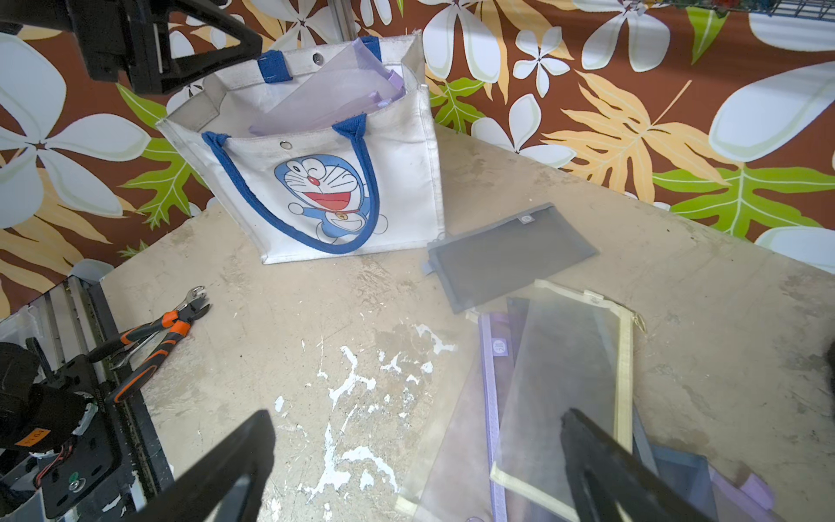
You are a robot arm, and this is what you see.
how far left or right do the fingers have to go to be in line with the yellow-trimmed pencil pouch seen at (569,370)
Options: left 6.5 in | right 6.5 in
right 6.5 in
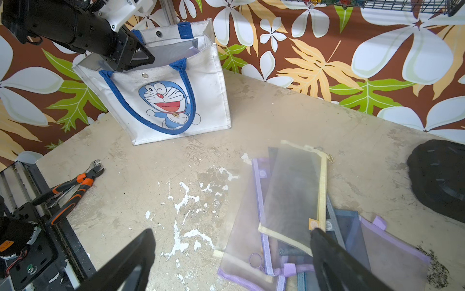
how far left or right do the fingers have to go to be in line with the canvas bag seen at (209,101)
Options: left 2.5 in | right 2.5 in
left 2.5 in
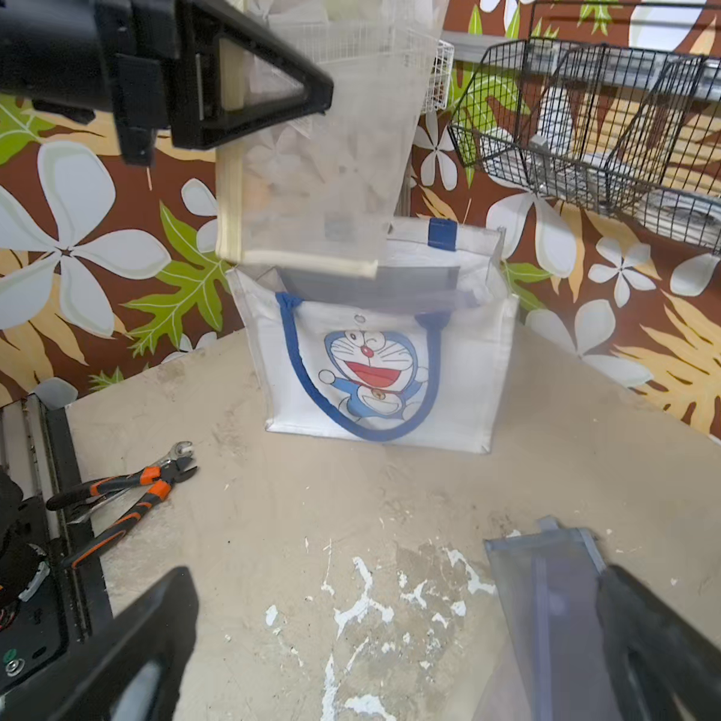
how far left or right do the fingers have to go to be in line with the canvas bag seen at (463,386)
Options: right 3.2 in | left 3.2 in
right 3.2 in
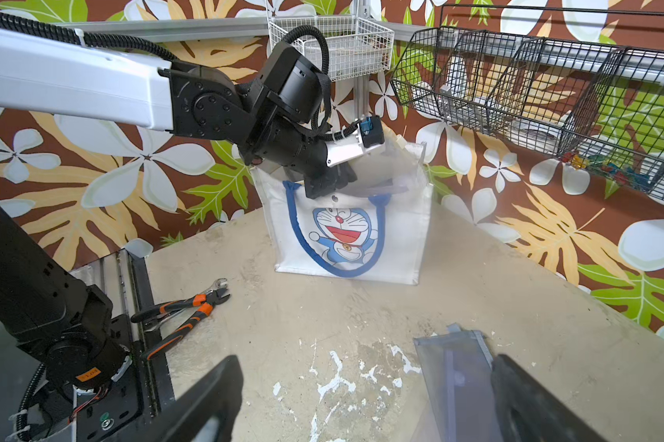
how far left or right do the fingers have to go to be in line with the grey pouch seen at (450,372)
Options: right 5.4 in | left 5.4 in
right 5.4 in
